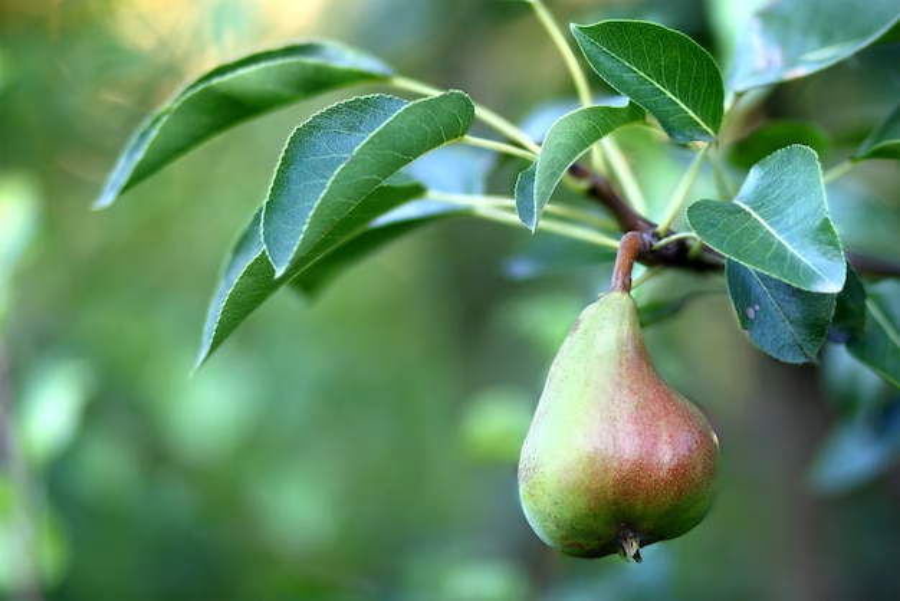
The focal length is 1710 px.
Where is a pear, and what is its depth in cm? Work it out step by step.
Position in the image: (614, 443)
Endpoints: (626, 558), (628, 265)
Size in the image = sqrt((628 - 626)**2 + (558 - 265)**2) = 293 px
Real size ~ 7.5 cm
Distance = focal length * real size / size in the image = 1710 * 7.5 / 293 = 43.8 cm
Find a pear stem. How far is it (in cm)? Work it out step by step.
Position in the image: (627, 260)
Endpoints: (616, 291), (637, 232)
Size in the image = sqrt((637 - 616)**2 + (291 - 232)**2) = 63 px
Real size ~ 1.7 cm
Distance = focal length * real size / size in the image = 1710 * 1.7 / 63 = 46.1 cm
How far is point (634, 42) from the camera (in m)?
0.459
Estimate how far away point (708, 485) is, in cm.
43.8
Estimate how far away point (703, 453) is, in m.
0.436
